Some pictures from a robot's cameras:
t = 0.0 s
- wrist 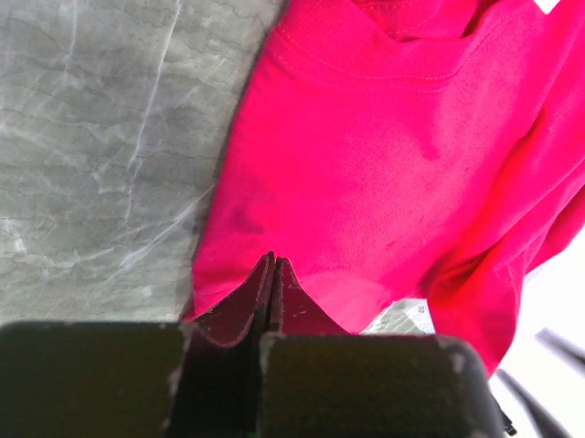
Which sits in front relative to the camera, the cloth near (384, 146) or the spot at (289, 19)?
spot at (289, 19)

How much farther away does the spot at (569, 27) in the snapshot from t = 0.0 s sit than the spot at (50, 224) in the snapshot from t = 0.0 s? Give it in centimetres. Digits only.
6

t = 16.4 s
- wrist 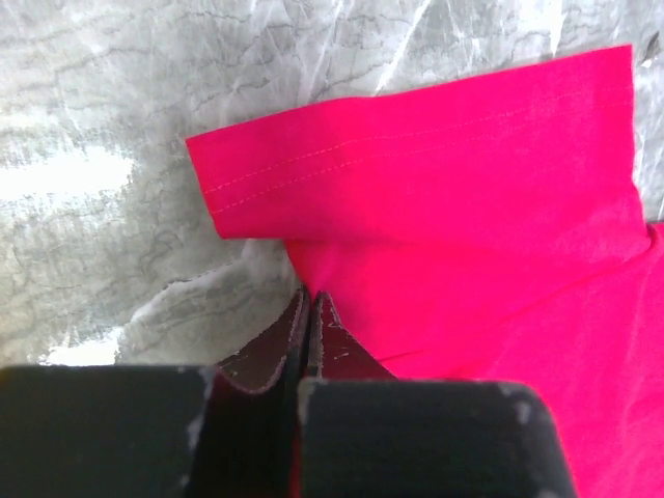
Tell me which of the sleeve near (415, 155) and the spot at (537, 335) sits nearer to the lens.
sleeve near (415, 155)

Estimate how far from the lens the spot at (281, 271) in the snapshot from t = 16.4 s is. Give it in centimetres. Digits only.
15

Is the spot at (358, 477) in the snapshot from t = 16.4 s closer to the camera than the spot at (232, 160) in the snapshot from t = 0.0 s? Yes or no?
yes

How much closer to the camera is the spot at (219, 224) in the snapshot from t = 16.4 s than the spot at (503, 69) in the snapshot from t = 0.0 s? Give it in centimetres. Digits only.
6

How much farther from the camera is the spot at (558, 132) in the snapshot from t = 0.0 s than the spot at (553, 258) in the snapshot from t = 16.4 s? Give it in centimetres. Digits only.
5

